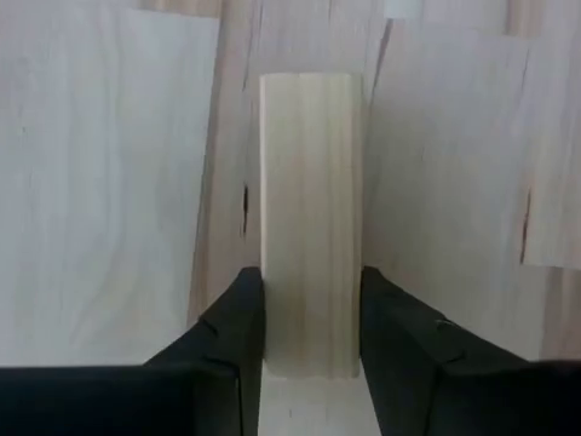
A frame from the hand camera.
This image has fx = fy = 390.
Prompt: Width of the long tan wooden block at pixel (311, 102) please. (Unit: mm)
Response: 23

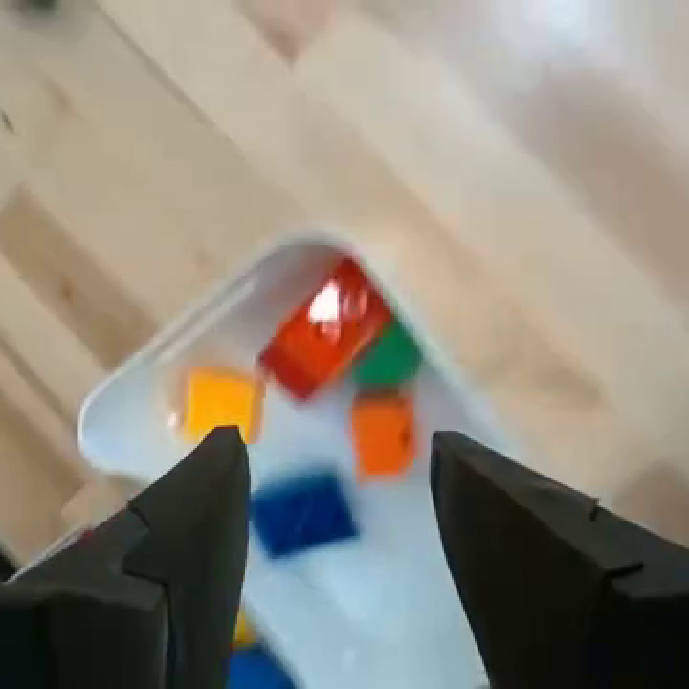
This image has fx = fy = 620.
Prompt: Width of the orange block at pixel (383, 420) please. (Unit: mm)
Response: 26

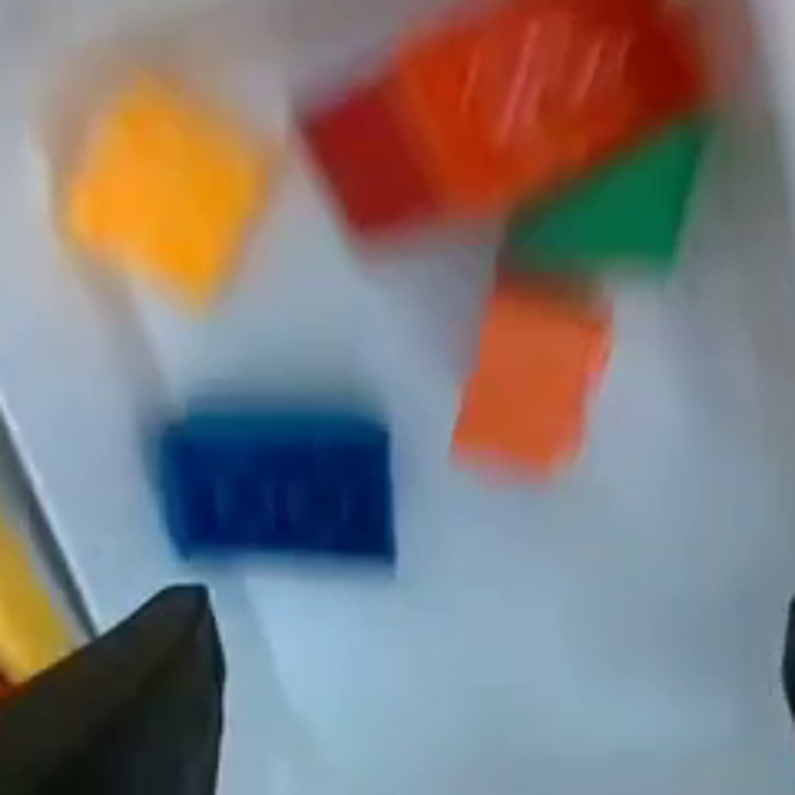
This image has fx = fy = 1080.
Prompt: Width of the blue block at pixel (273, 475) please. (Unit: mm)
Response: 29

